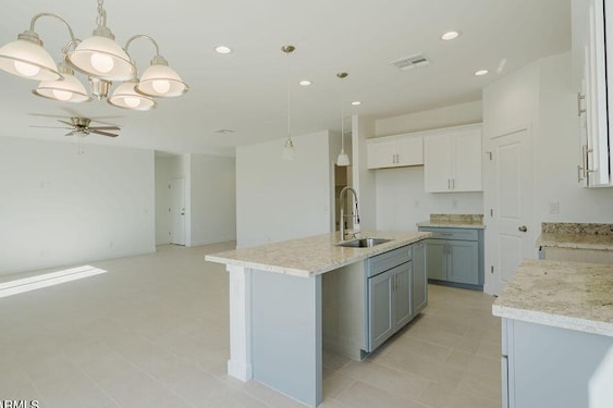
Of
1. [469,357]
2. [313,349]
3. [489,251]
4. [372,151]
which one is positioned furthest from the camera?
[372,151]

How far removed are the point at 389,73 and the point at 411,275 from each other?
2280 mm

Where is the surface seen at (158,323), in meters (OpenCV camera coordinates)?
(-1.65, 1.33, 3.51)

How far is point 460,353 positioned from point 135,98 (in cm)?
325

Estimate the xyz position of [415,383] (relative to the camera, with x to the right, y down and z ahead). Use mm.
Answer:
(792, 1303, 2304)

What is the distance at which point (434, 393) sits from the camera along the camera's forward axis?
2188 mm

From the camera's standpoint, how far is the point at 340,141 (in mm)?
6816

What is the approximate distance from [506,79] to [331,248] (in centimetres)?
312

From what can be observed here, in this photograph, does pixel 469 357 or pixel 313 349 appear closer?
pixel 313 349

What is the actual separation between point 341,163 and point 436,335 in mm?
2314

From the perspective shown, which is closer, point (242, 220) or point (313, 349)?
point (313, 349)

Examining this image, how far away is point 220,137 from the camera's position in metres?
6.92

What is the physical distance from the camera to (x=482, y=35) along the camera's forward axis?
2.73 metres

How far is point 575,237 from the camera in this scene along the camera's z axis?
3113 mm

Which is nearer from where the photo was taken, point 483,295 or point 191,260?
point 483,295

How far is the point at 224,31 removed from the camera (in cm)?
256

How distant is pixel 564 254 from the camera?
8.85ft

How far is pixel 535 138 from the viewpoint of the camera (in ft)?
11.3

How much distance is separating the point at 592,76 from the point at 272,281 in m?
1.99

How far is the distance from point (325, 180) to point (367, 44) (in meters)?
3.76

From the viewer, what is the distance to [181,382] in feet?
7.78

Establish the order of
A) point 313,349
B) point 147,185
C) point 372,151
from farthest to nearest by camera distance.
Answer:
point 147,185 > point 372,151 > point 313,349

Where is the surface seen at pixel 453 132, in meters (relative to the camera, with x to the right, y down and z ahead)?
(2.20, -1.08, 4.61)
